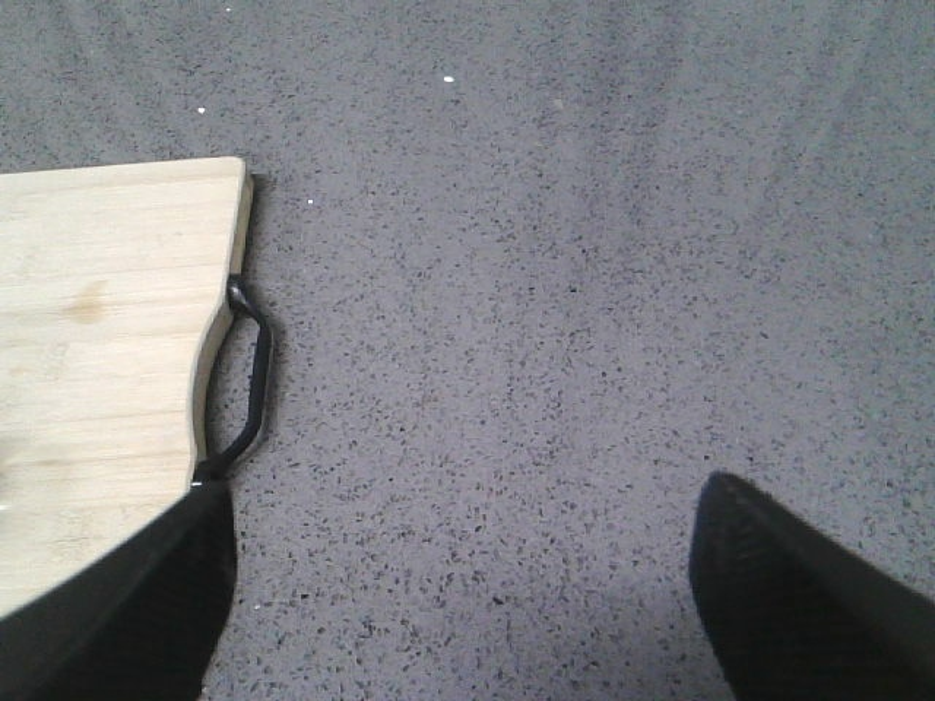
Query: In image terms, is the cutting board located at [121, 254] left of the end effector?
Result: yes
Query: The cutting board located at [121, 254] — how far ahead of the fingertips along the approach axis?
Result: 24.8 cm
